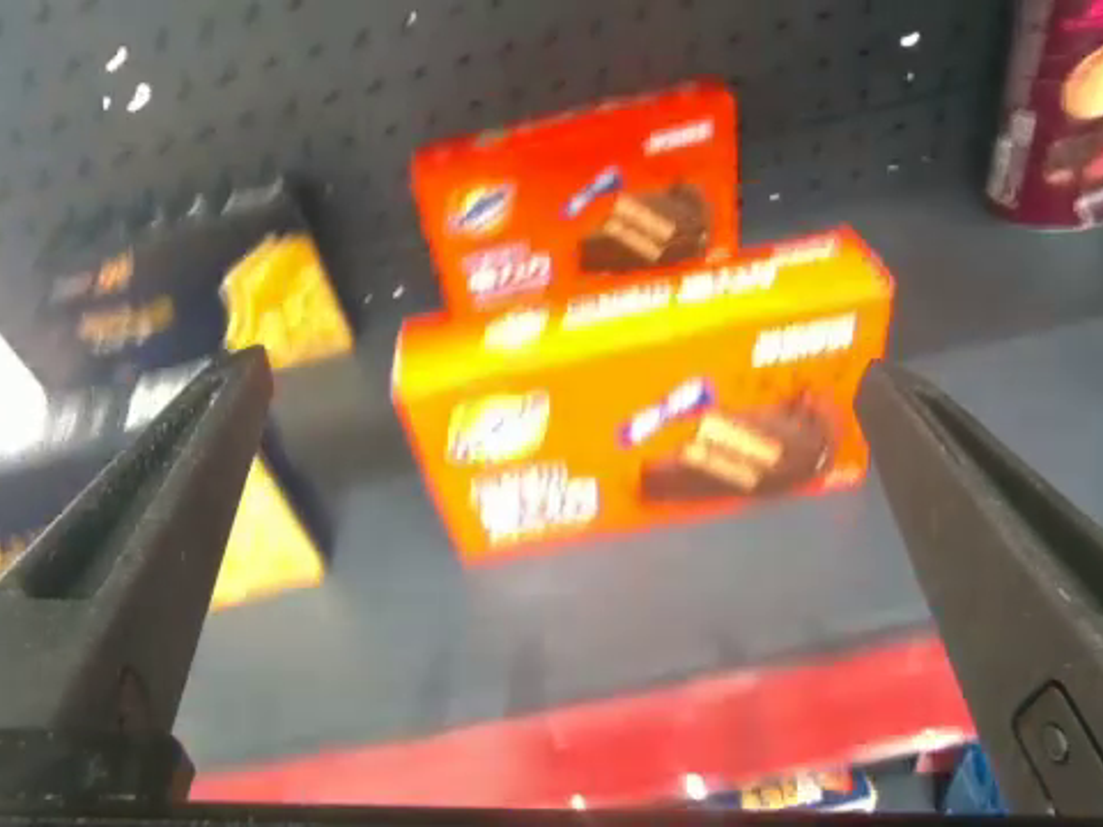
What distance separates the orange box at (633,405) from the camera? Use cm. 27.3 centimeters
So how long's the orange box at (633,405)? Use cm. 17.1 centimeters
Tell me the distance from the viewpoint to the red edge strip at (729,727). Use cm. 26.5 centimeters
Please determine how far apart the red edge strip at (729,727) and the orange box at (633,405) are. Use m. 0.119 meters
